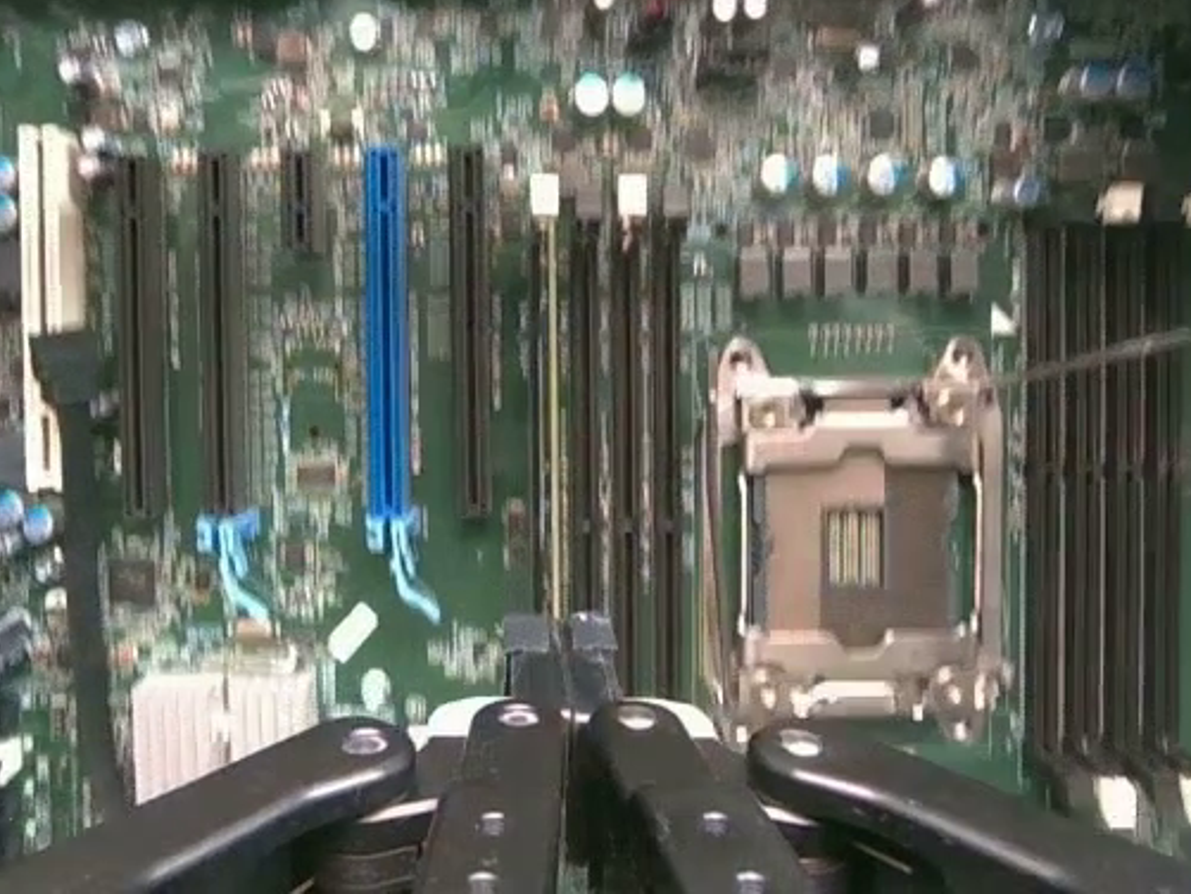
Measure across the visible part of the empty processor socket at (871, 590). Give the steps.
Physical span ~ 8.3 cm
Edge pixels: (866, 381), (874, 714)
Span in pixels = sqrt((874 - 866)**2 + (714 - 381)**2) = 333 px
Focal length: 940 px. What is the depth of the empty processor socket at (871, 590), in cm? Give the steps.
Distance from the camera = focal length * physical span / span in pixels = 940 * 8.3 / 333 = 23.4 cm
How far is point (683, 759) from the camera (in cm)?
9.9
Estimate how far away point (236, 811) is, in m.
0.09
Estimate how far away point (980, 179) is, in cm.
23.5
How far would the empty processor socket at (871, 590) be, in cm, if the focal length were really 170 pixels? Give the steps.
Distance from the camera = focal length * physical span / span in pixels = 170 * 8.3 / 333 = 4.2 cm
